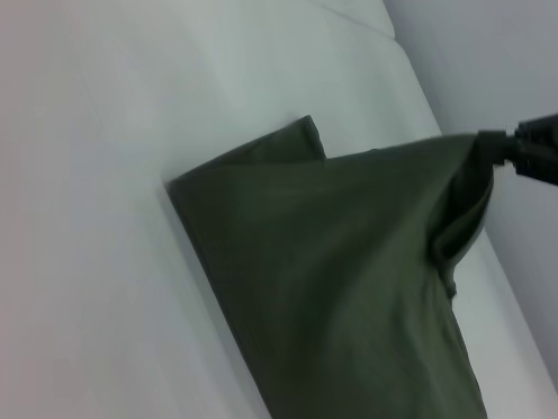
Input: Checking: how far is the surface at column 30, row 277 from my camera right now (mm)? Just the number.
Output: 274
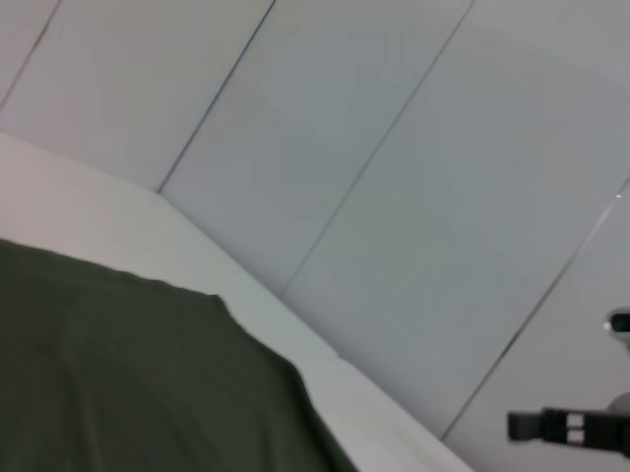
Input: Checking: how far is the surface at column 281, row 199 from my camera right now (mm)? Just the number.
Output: 1186
